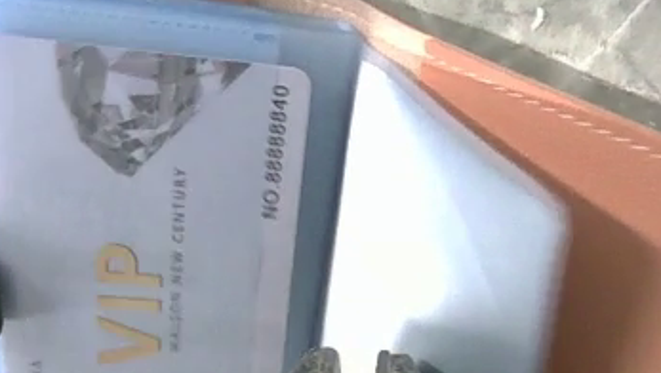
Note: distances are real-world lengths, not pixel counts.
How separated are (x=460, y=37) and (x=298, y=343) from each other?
2.56 inches

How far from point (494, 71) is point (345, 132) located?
30 mm

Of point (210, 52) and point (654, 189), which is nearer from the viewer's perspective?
point (654, 189)

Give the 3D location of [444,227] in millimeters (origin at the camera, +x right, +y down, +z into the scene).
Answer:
(17, 6, 125)

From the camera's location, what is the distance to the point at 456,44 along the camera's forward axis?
137 millimetres

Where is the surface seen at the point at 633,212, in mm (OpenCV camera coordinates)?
(41, 3, 110)

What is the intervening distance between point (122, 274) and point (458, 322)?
0.062 m

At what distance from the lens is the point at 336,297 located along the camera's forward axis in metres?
0.153

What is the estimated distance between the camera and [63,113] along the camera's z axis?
5.47 inches

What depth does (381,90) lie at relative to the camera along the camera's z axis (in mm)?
136

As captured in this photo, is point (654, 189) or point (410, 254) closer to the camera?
point (654, 189)

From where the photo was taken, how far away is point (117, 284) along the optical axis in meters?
0.150

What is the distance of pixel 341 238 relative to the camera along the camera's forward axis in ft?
0.487

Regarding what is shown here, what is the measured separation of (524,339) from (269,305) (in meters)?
0.056

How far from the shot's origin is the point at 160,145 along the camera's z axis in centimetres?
14.0

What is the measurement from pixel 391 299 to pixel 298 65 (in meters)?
0.042

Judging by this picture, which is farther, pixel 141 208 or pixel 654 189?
pixel 141 208

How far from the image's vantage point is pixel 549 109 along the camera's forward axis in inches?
4.64

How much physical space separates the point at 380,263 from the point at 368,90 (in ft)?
0.095

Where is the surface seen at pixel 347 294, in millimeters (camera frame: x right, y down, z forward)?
(3, 20, 149)

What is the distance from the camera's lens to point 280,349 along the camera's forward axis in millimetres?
159
